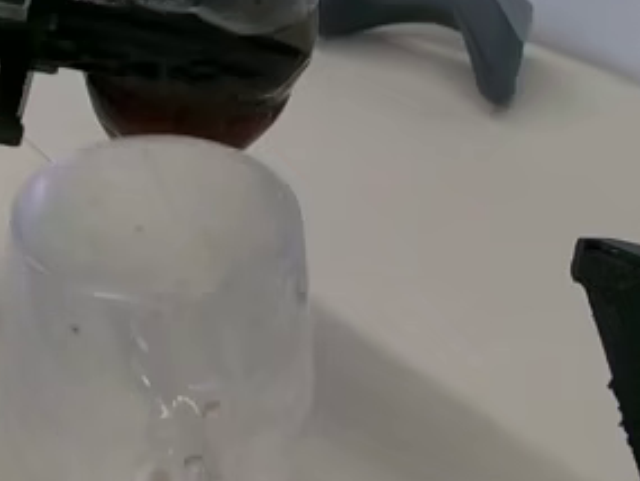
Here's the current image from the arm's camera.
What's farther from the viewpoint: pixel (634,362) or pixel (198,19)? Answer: Pixel (198,19)
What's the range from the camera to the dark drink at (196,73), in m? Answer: About 0.250 metres
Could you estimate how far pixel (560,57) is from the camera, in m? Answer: About 0.747 metres
